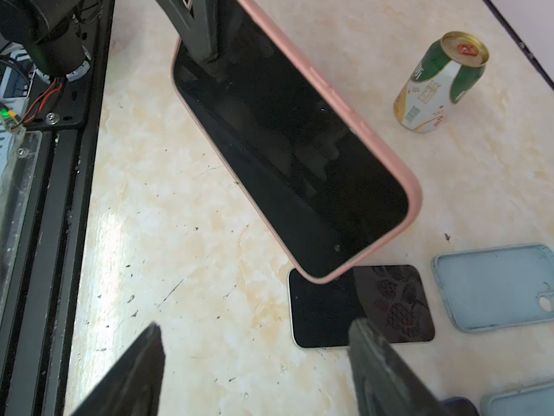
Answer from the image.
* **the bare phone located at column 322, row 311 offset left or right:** Right by 6.3 cm
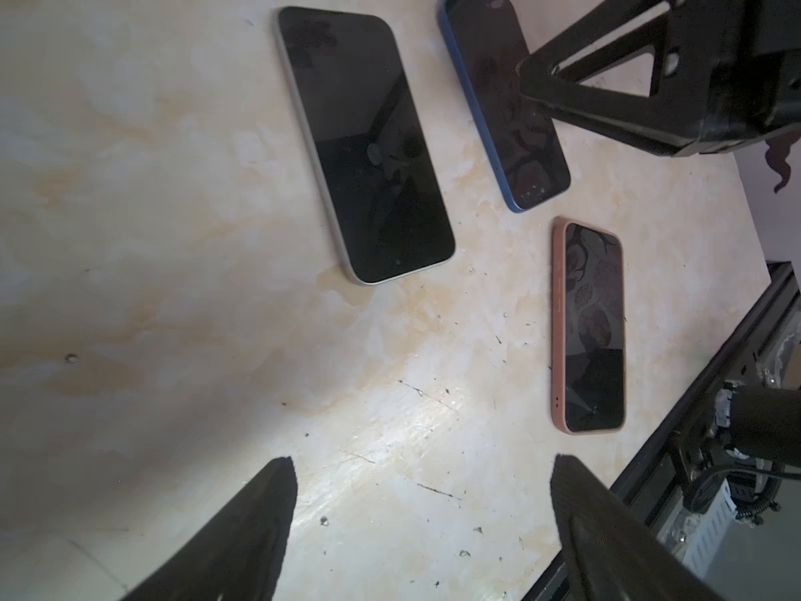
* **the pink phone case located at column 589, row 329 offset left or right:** Right by 13.4 cm
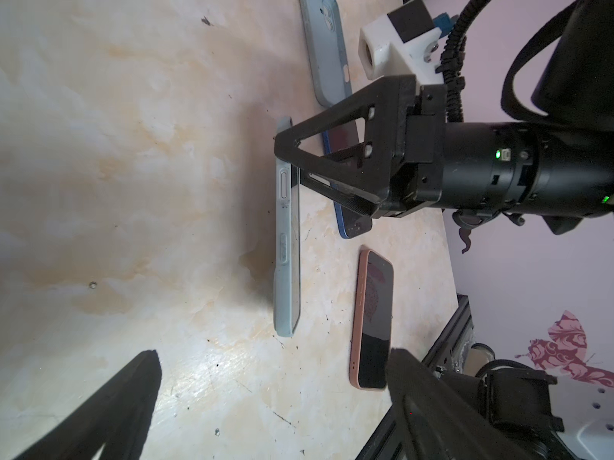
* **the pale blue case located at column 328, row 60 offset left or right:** Right by 7.7 cm
